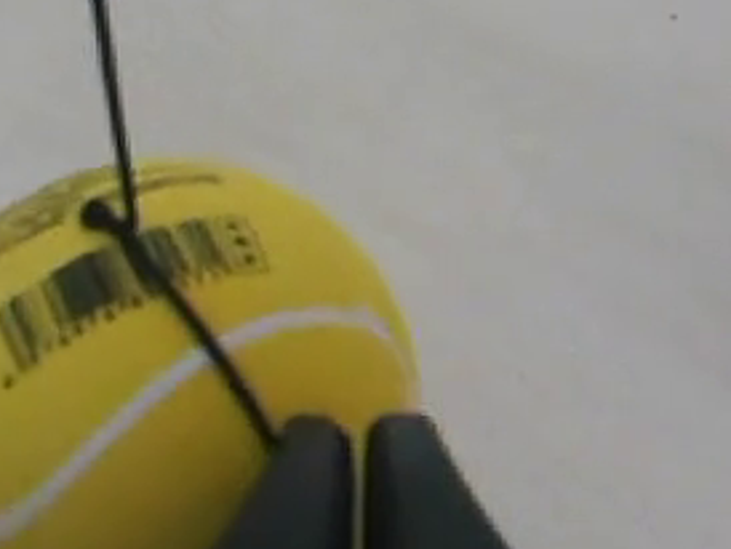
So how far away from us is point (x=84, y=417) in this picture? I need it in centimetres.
In camera coordinates, point (x=84, y=417) has a depth of 11.2 centimetres.
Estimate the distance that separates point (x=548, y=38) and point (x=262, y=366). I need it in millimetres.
Measured in 3D, the distance from point (x=548, y=38) to point (x=262, y=366) is 353 millimetres.
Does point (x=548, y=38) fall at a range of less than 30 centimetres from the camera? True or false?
false
